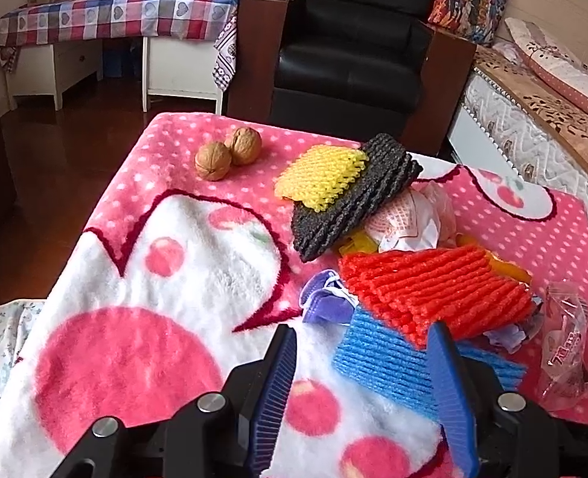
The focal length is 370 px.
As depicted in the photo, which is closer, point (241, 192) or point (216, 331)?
point (216, 331)

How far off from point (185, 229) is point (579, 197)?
79.7 cm

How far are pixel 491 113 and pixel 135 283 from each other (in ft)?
3.994

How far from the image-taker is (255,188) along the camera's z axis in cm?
31.7

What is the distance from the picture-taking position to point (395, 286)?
6.22 inches

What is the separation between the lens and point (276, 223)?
28.7 cm

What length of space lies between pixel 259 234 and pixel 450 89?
4.252 ft

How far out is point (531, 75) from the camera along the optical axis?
3.788 feet

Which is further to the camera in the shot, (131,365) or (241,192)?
(241,192)

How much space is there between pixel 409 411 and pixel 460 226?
0.639 ft

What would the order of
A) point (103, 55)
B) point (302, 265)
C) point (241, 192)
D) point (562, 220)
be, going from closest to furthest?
point (302, 265), point (241, 192), point (562, 220), point (103, 55)

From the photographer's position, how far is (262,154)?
0.357 meters

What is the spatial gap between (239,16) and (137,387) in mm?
1338

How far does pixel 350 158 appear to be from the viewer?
0.825 feet

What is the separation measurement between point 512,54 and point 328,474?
1787mm

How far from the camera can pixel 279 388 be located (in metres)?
0.099

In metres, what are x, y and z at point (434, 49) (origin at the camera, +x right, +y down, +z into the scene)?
(0.493, -0.703, 1.170)

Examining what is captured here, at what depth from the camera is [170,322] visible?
207 mm

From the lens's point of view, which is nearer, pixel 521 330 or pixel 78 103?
pixel 521 330

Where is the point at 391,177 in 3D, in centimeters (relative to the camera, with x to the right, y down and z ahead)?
(5.8, -3.7, 21.6)

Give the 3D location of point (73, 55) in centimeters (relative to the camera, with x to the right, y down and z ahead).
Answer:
(-114.3, -88.1, 145.0)

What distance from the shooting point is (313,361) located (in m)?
0.200

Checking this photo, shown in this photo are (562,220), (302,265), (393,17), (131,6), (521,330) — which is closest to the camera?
(521,330)
